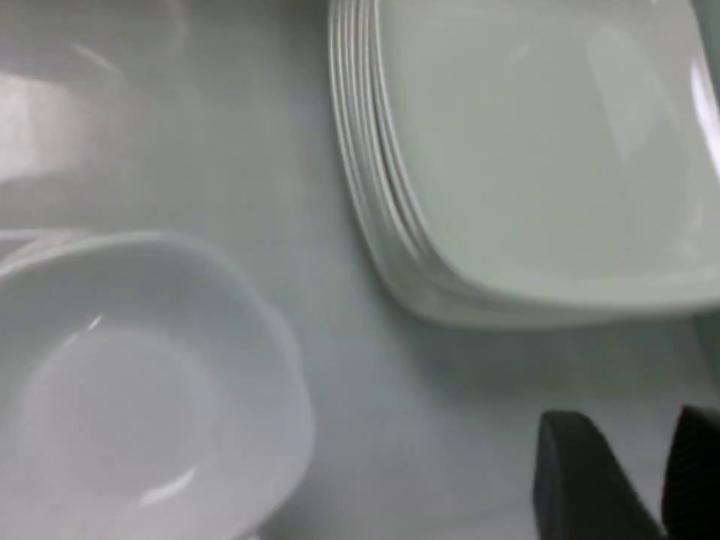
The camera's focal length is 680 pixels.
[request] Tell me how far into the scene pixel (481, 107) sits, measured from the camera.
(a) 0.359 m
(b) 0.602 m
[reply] a
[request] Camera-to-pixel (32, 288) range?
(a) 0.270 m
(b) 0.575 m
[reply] a
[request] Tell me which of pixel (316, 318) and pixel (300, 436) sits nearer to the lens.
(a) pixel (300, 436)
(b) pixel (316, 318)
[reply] a
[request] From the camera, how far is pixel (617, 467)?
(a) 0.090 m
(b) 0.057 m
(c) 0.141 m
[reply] a
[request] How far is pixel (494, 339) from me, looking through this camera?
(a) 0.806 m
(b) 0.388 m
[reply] b
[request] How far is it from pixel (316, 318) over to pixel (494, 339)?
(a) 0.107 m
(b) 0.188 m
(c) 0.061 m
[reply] a
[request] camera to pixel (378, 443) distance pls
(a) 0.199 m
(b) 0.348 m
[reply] b
